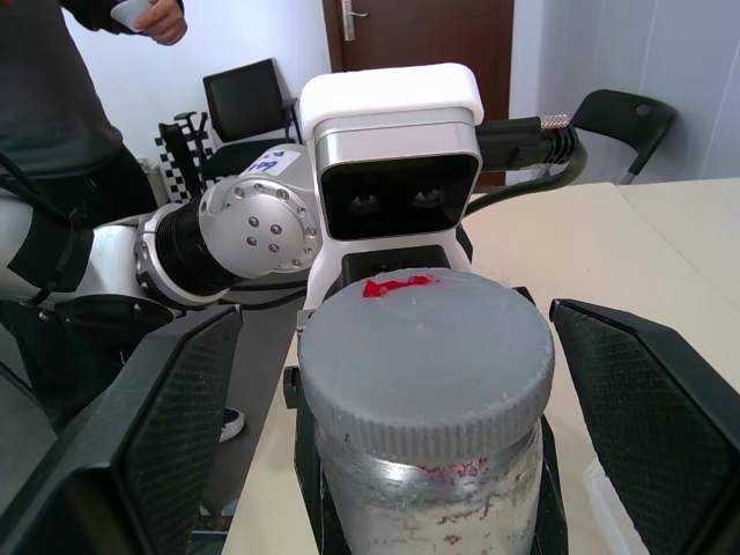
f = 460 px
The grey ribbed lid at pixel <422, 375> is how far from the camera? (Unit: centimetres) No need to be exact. Approximately 7cm
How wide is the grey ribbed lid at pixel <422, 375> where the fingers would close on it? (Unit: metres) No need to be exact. Approximately 0.04m
